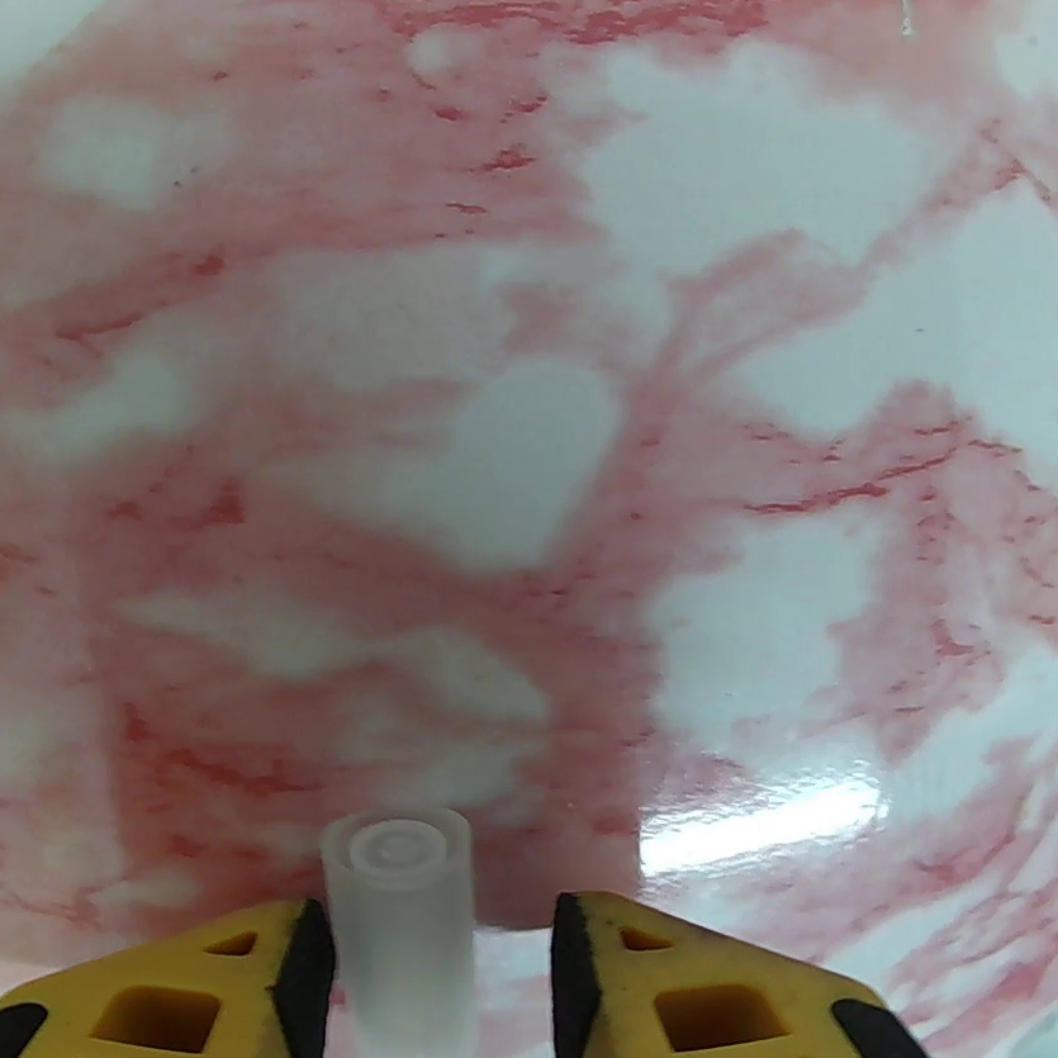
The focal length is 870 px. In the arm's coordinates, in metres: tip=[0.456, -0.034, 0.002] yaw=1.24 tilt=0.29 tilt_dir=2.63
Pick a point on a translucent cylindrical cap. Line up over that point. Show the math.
Translucent cylindrical cap: pixel (394, 869)
Where the gripper would land: (387, 903)
Error right in the picture ≈ 0.000 m
Error up in the picture ≈ 0.013 m
Picture right, in the arm's axes = (cos(yaw), sin(yaw)) = (cos(1.24), sin(1.24)) = (0.325, 0.946)
Picture up, in the arm's axes = (-sin(yaw), cos(yaw)) = (-0.946, 0.325)
Move = error right * picture right + error up * picture up = 0.000 * (0.325, 0.946) + 0.013 * (-0.946, 0.325) = (-0.012, 0.004) m
Target = tip + move = (0.456, -0.034) + (-0.012, 0.004) = (0.444, -0.030) m
Distance to move = sqrt((-0.012)^2 + 0.004^2) = 0.013 m
Already lined up (within 0.02 m)? 0.013 < 0.02, so yes
